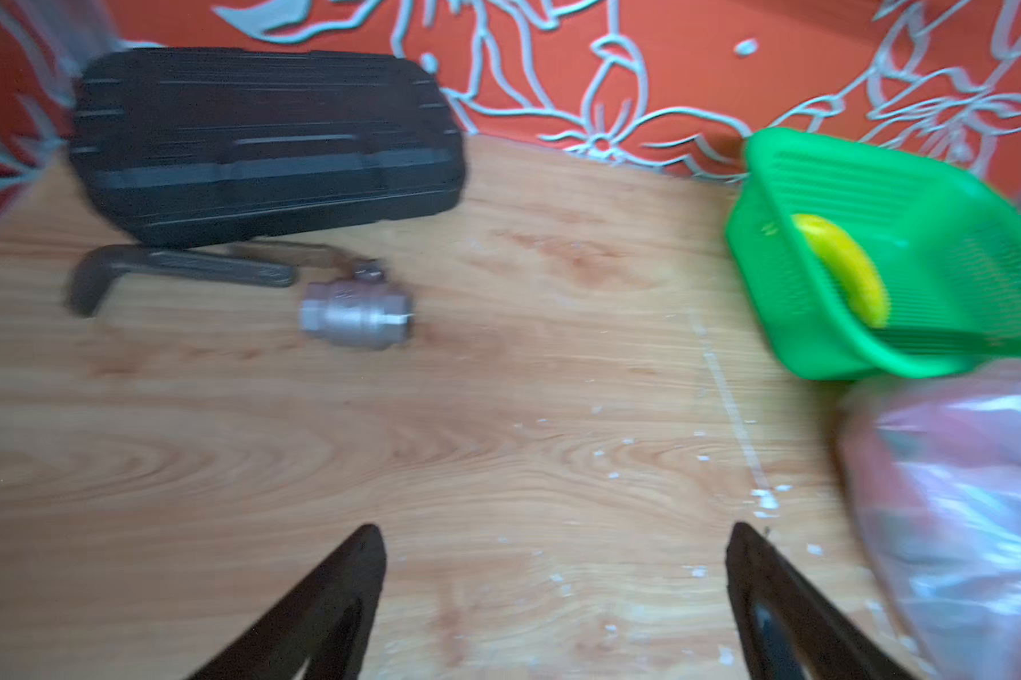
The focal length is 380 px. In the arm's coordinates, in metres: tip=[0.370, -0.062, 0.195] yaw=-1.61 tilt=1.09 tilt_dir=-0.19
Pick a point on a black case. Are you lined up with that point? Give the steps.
Black case: at (230, 144)
Spot straight below the gripper: (474, 581)
Error right in the picture ≈ -0.196 m
Error up in the picture ≈ 0.229 m
Picture right, in the arm's axes = (cos(yaw), sin(yaw)) = (cos(-1.61), sin(-1.61)) = (-0.039, -0.999)
Picture up, in the arm's axes = (-sin(yaw), cos(yaw)) = (0.999, -0.039)
Move = error right × picture right + error up × picture up = -0.196 × (-0.039, -0.999) + 0.229 × (0.999, -0.039) = (0.236, 0.187) m
Target = tip + move = (0.370, -0.062) + (0.236, 0.187) = (0.606, 0.125) m
Distance to move = √(0.236² + 0.187²) = 0.301 m
Lined up (within 0.02 m)? 0.301 ≥ 0.02, so no
